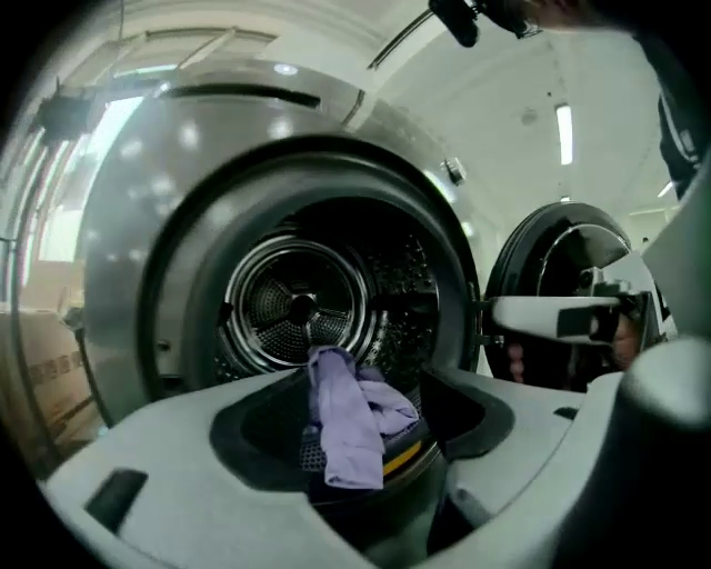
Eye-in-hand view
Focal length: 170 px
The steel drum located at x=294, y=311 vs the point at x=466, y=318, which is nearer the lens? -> The point at x=466, y=318.
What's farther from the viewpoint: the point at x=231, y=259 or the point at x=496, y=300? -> The point at x=496, y=300.
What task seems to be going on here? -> A gripper is moving a piece of cloth at the opening of a front-loading laundry machine.
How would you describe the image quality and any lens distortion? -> Slightly soft, with strong fisheye distortion and dark corners.
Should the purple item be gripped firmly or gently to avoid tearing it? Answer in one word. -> Gently
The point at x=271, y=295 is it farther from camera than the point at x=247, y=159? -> Yes.
